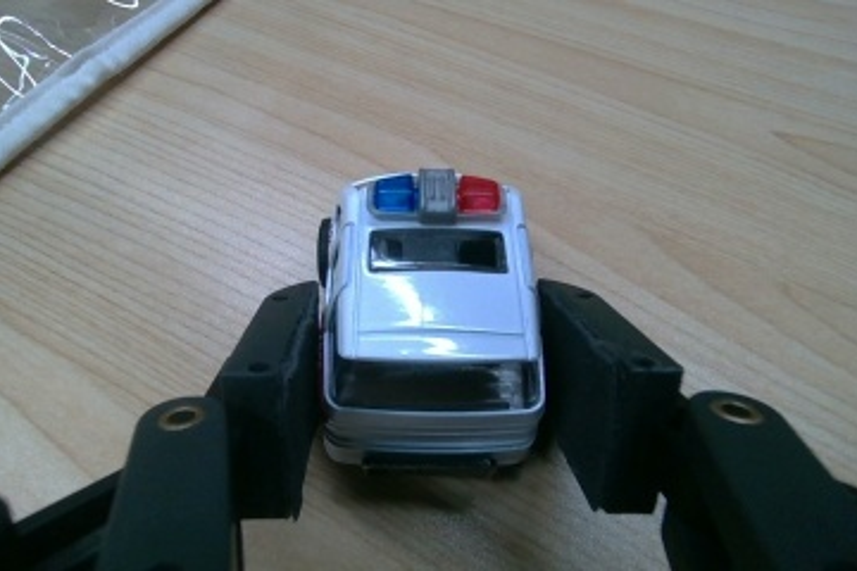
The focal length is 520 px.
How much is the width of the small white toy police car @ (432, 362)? ~3.4cm
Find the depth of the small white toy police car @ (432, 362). ~7.5cm
